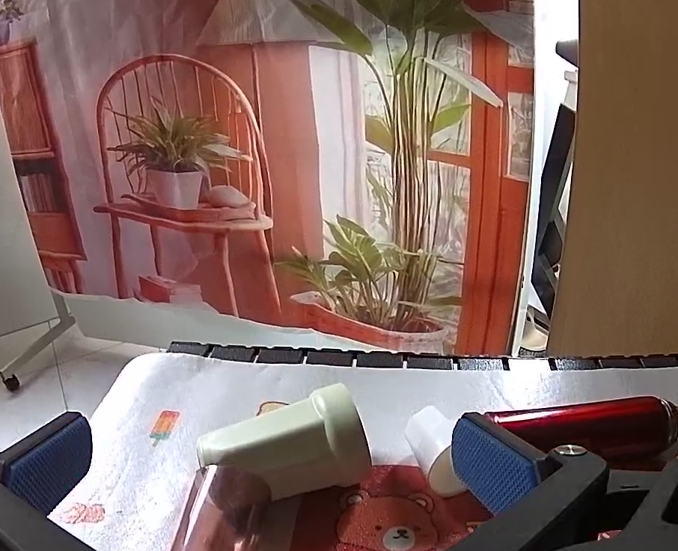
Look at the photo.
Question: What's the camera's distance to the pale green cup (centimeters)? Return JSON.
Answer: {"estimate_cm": 43.3}

